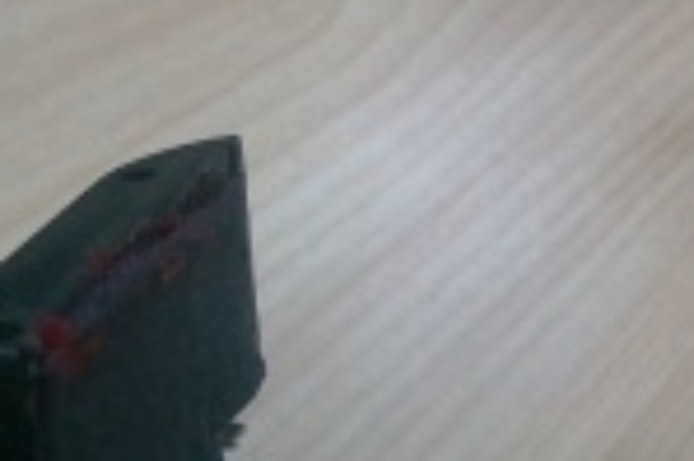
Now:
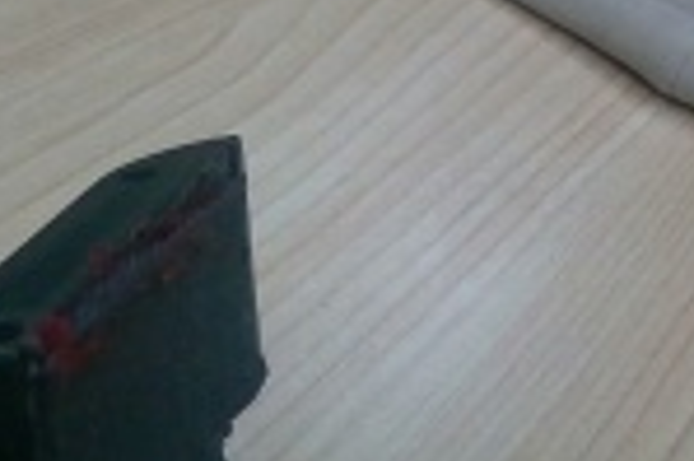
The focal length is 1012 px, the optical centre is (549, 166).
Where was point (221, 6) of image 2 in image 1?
out of view
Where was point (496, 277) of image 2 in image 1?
[592, 278]
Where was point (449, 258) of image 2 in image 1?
[548, 257]
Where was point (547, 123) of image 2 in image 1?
[641, 124]
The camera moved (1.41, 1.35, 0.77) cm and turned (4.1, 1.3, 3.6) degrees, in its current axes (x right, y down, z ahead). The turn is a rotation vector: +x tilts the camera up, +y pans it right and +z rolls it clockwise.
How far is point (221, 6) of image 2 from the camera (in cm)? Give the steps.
Same point in image 1: out of view, so can't triangulate
Estimated depth: about 20.7 cm
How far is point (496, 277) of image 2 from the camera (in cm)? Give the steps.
Same point in image 1: (592, 278)
Lens distortion: small
Corrected for the turn = (592, 278) rotated by (-4.1, -1.3, -3.6) degrees = (579, 350)
Shift in x = 579 - 496 = 83 px
Pixels from centre = 579 - 549 = 30 px
Depth = (focal length * move right - pixels from centre * move ahead) / shift = (1012 * 1.41 - 30 * 0.77) / 83 = (1426.92 - 23.1) / 83 = 1403.82 / 83 = 16.9 cm
